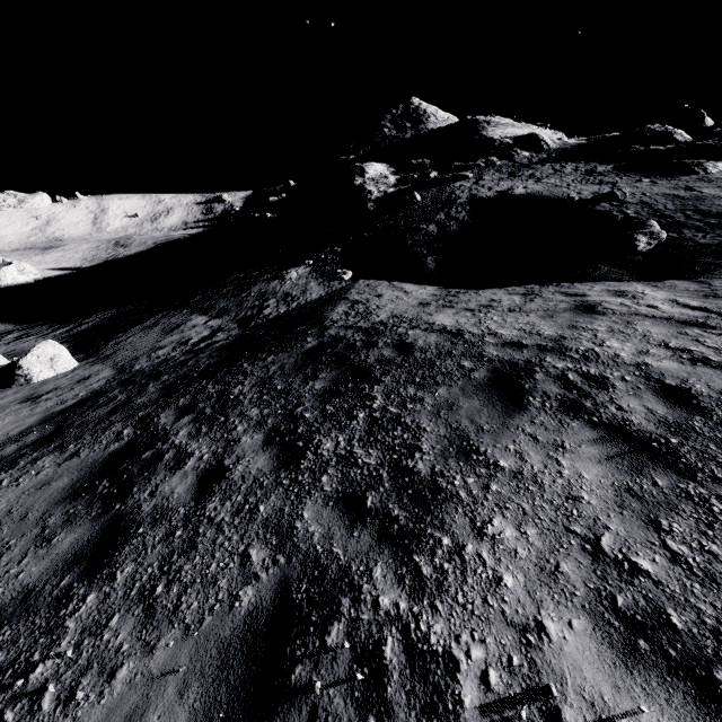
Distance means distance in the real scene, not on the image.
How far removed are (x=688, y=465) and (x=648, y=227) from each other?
12.1 meters

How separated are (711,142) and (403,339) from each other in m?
25.6

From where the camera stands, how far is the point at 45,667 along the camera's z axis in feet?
9.34

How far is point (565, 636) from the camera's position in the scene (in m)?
2.45

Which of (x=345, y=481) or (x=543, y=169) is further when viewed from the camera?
(x=543, y=169)

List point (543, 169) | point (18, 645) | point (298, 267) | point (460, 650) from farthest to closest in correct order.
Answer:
1. point (543, 169)
2. point (298, 267)
3. point (18, 645)
4. point (460, 650)

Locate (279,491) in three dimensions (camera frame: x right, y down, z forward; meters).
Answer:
(-0.93, 1.48, 4.10)

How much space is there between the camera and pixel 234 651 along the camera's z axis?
8.76 feet

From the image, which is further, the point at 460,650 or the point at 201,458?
the point at 201,458

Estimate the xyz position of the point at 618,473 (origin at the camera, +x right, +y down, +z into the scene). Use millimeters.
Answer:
(2537, 1105, 3553)

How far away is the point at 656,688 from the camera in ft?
7.13

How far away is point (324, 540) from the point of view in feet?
11.1

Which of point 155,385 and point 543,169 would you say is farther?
point 543,169

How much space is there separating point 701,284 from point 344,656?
10635 mm

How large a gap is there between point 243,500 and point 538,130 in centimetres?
4089

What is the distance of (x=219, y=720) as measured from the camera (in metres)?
2.32

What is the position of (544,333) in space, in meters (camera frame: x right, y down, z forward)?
(3.35, -0.51, 6.60)

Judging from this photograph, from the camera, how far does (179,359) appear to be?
10.3 m

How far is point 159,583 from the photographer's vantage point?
332 centimetres

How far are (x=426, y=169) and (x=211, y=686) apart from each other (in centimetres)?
3321

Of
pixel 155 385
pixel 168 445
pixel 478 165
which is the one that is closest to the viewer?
pixel 168 445

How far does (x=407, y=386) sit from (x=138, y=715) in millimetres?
4430

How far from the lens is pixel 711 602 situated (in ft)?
8.29
